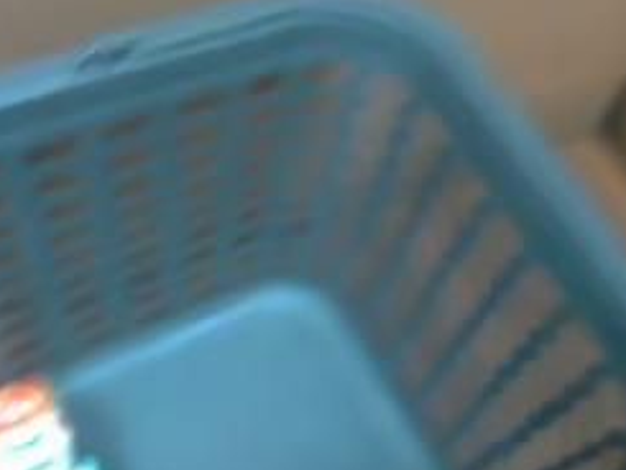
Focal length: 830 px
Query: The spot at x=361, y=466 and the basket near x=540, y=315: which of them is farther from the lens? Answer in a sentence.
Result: Between the basket near x=540, y=315 and the spot at x=361, y=466, the one that lies farther from the camera is the spot at x=361, y=466.
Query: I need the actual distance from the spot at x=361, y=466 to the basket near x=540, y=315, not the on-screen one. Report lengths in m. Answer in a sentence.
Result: In the real scene, the spot at x=361, y=466 and the basket near x=540, y=315 are separated by 0.200 meters, point to point.
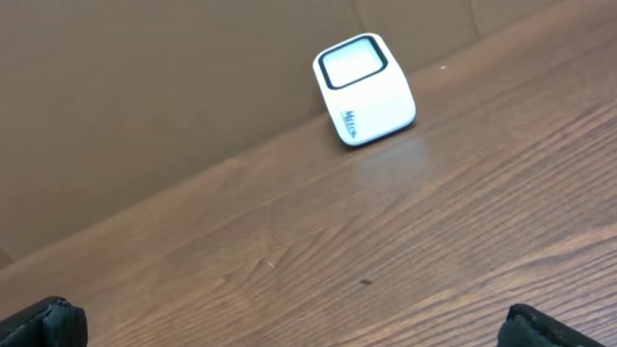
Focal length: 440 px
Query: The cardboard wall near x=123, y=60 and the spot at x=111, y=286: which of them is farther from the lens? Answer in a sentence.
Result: Between the spot at x=111, y=286 and the cardboard wall near x=123, y=60, the one that lies farther from the camera is the cardboard wall near x=123, y=60.
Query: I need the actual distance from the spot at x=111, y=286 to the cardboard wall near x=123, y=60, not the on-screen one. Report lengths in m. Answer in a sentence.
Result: In the real scene, the spot at x=111, y=286 and the cardboard wall near x=123, y=60 are separated by 0.296 meters, point to point.
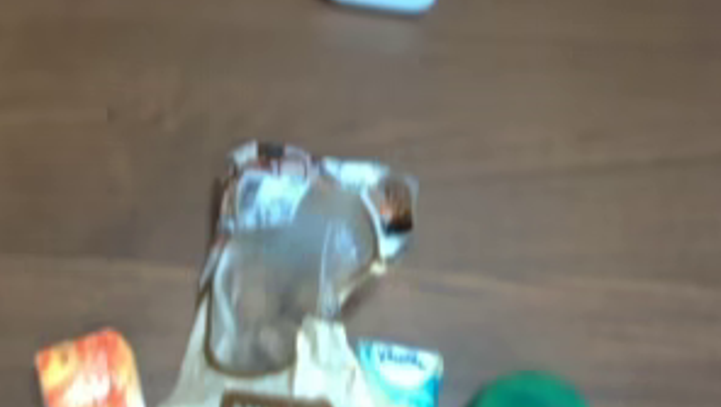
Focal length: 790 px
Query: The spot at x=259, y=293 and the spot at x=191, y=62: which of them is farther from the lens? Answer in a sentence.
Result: Between the spot at x=191, y=62 and the spot at x=259, y=293, the one that lies farther from the camera is the spot at x=191, y=62.
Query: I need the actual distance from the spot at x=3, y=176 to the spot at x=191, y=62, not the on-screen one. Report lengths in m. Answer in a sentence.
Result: In the real scene, the spot at x=3, y=176 and the spot at x=191, y=62 are separated by 0.163 meters, point to point.
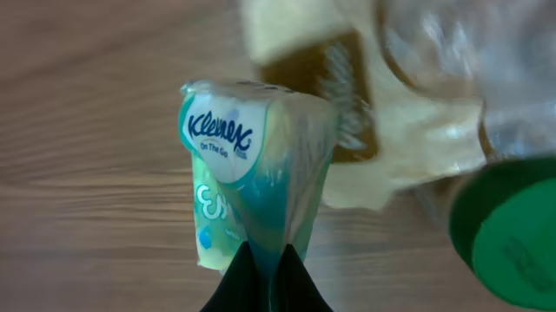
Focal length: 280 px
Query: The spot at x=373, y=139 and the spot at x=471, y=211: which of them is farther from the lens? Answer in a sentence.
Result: Between the spot at x=471, y=211 and the spot at x=373, y=139, the one that lies farther from the camera is the spot at x=373, y=139.
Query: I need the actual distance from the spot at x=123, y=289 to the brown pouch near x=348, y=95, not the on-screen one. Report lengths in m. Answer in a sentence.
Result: In the real scene, the spot at x=123, y=289 and the brown pouch near x=348, y=95 are separated by 0.275 meters, point to point.
